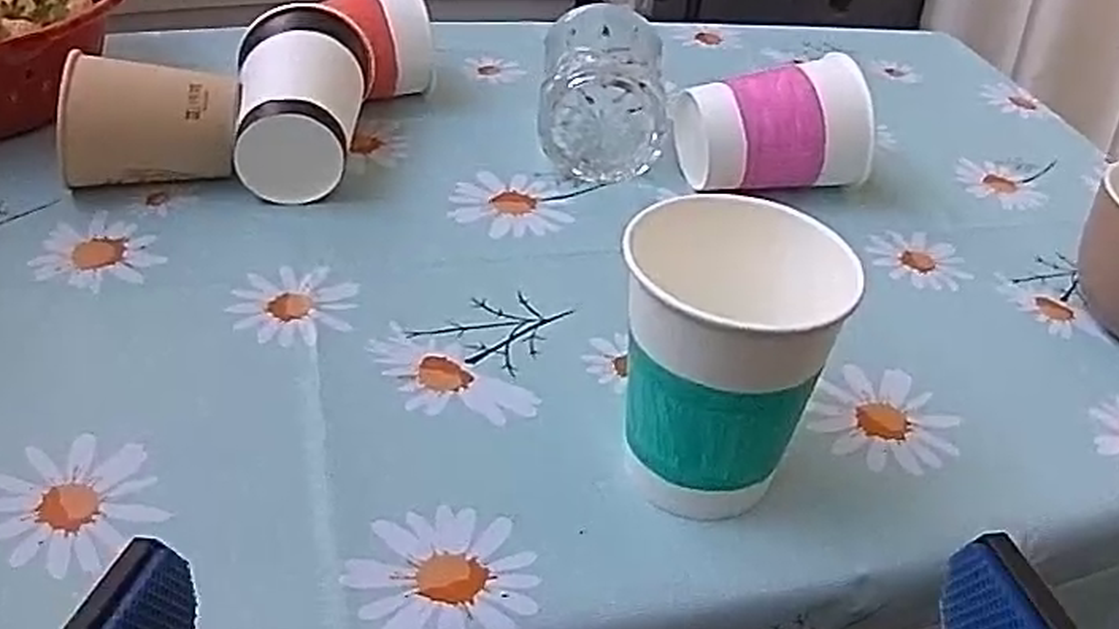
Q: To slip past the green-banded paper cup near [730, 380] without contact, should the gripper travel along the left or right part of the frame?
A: left
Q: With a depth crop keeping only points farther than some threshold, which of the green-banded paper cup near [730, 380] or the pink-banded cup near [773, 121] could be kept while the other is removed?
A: the pink-banded cup
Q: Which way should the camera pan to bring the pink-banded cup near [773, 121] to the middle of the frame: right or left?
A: right
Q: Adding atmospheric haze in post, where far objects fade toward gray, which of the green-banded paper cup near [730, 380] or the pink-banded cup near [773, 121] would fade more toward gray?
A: the pink-banded cup
